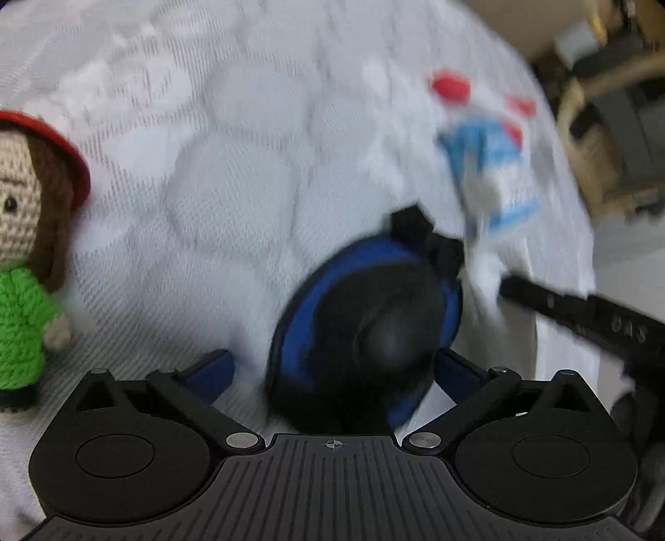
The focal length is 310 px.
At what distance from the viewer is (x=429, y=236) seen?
0.589ft

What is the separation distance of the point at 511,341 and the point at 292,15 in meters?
0.315

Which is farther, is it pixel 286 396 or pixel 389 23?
pixel 389 23

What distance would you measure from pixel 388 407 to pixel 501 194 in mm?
181

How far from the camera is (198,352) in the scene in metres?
0.125

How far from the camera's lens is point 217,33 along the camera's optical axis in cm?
16.1

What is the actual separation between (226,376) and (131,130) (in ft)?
0.436

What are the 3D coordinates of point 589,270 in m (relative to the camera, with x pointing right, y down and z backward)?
(0.435, -0.004, -0.394)

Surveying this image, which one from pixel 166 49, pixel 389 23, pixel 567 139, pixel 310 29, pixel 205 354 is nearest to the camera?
pixel 205 354

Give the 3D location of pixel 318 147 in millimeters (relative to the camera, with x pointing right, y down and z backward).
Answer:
(-9, -76, -179)

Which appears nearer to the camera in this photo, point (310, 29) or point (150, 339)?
point (150, 339)

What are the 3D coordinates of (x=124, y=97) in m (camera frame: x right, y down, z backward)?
(-0.118, -0.099, -0.124)

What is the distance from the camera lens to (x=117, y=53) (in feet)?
0.403

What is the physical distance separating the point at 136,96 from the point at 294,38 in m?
0.134

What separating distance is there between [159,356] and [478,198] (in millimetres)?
240

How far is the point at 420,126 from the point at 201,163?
0.180 meters

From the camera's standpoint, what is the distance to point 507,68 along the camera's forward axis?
17.36 inches

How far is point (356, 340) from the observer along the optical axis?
133 mm

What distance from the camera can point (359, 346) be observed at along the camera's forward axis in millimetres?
132

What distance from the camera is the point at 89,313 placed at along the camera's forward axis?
0.103 m

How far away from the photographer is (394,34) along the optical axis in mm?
263

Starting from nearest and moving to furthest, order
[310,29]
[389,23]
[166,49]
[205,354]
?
[205,354] < [166,49] < [310,29] < [389,23]

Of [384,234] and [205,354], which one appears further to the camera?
[384,234]
